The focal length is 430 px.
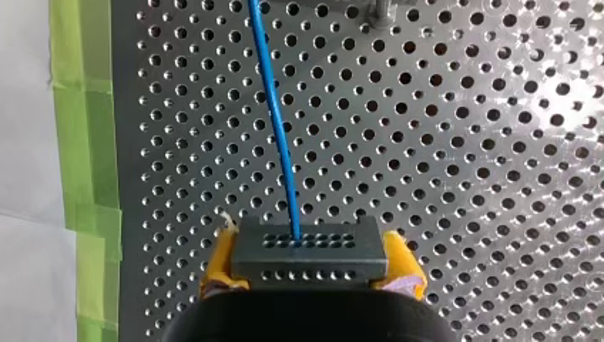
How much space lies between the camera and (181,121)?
32.5 cm

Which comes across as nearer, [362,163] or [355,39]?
[355,39]

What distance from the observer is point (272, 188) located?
327 mm

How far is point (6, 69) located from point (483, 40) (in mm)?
354

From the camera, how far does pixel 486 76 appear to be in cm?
28.3

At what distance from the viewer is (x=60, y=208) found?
35.9cm

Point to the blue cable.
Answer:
(275, 121)

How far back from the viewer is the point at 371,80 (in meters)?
0.299

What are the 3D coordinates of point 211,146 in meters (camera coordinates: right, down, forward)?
(-0.071, -0.029, 0.331)

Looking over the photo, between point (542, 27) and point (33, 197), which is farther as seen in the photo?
point (33, 197)

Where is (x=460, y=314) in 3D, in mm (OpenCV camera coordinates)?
(119, 99, 327)

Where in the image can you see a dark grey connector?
[306, 251]

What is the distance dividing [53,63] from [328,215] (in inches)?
9.44

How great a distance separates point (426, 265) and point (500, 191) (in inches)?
2.96

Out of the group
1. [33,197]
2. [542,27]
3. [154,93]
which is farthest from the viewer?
[33,197]

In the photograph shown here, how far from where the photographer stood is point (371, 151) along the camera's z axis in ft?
1.006

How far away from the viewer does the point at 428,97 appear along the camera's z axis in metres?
0.292

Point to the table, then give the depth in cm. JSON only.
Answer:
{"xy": [462, 143], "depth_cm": 29.9}

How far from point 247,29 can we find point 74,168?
180 millimetres

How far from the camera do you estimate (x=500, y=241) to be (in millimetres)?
308
